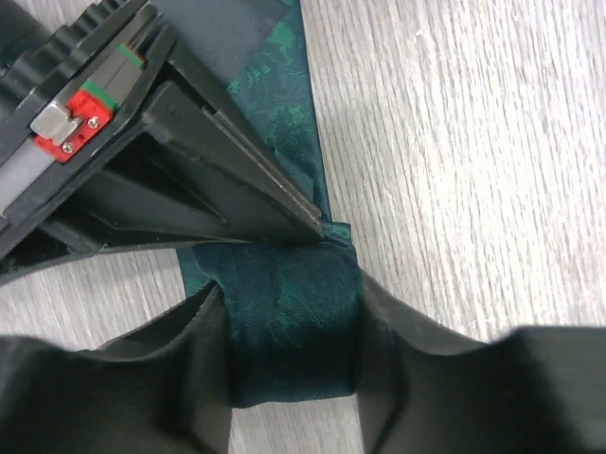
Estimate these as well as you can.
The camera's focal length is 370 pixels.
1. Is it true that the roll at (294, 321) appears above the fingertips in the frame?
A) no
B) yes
A
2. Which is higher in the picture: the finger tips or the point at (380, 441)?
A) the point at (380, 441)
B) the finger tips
B
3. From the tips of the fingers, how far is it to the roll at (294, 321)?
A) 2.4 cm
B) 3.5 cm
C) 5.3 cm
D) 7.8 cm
B
